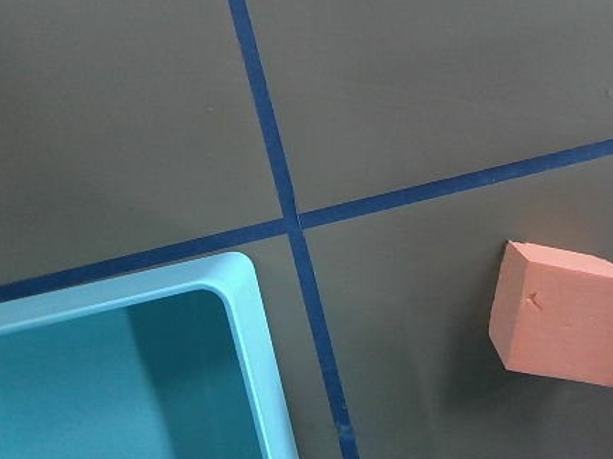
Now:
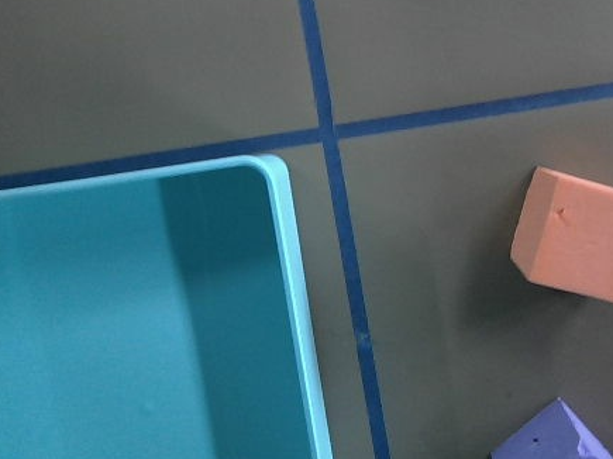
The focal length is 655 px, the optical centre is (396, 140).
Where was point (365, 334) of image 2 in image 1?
[347, 426]
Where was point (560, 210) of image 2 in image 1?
[532, 295]
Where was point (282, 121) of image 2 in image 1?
[244, 215]
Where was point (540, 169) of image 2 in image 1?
[511, 244]
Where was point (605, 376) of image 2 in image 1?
[595, 446]
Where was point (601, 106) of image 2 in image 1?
[568, 173]
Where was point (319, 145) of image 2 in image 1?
[284, 236]
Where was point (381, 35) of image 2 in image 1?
[338, 120]
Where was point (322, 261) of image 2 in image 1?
[296, 354]
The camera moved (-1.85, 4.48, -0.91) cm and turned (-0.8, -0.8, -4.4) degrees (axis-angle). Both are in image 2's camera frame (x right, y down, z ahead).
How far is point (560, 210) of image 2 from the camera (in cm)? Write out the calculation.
In image 1: (532, 295)
Lens distortion: small
Without the rotation = (532, 295) rotated by (0.8, 0.8, 4.4) degrees = (529, 296)
Parallax in y = 296 - 210 = 86 px
Pixels from centre = 296 - 140 = 156 px
Depth = (focal length * move down - pixels from centre * move ahead) / parallax = (655 * 4.48 - 156 * (-0.91)) / 86 = (2934.4 - (-141.96)) / 86 = 3076.36 / 86 = 35.8 cm
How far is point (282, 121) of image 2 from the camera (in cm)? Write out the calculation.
In image 1: (244, 215)
Lens distortion: small
Without the rotation = (244, 215) rotated by (0.8, 0.8, 4.4) degrees = (249, 194)
Parallax in y = 194 - 121 = 73 px
Pixels from centre = 194 - 140 = 54 px
Depth = (focal length * move down - pixels from centre * move ahead) / parallax = (655 * 4.48 - 54 * (-0.91)) / 73 = (2934.4 - (-49.14)) / 73 = 2983.54 / 73 = 40.9 cm
